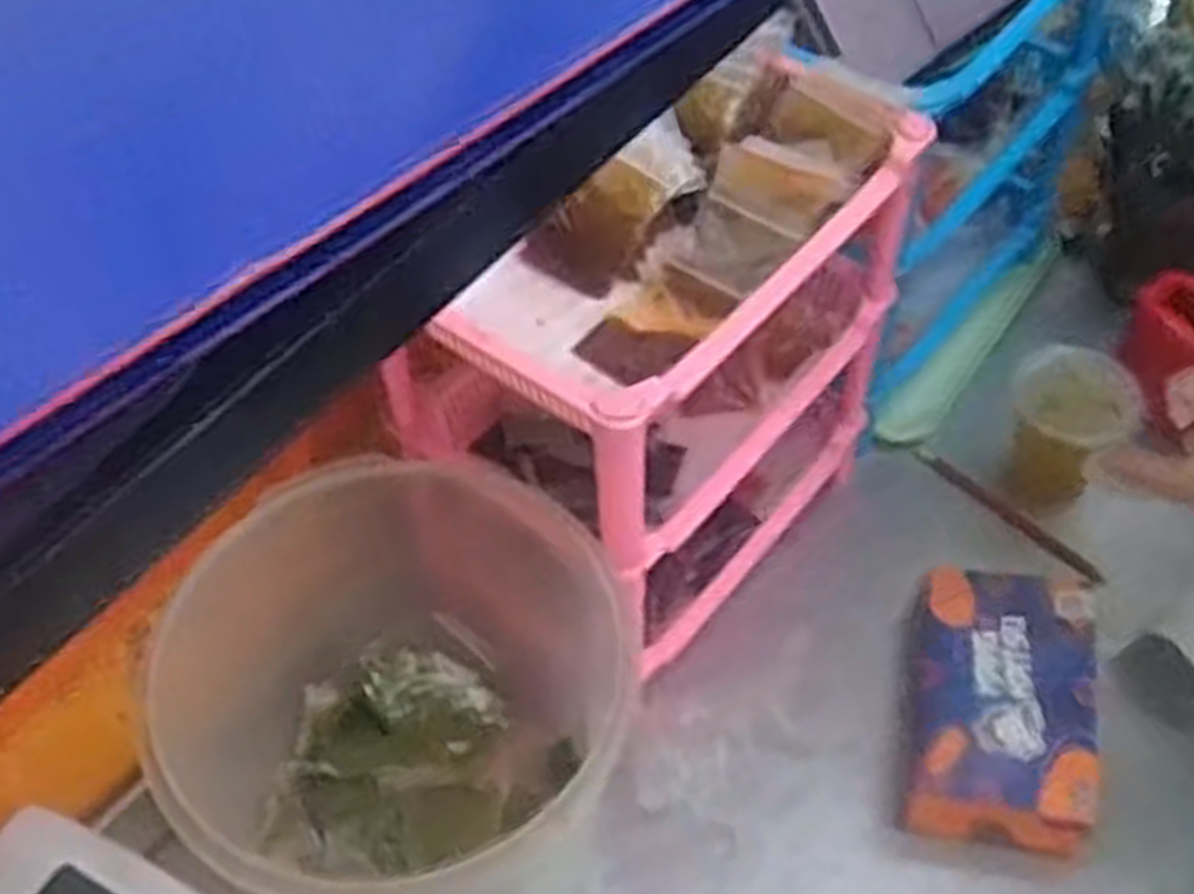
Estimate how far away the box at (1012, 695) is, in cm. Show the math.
Edges: (1000, 573), (1000, 846)
Physical size ~ 18.1 cm
Apparent size = 846 - 573 = 273 px
Focal length ~ 1280 px
Depth = focal length * physical size / apparent size = 1280 * 18.1 / 273 = 84.9 cm
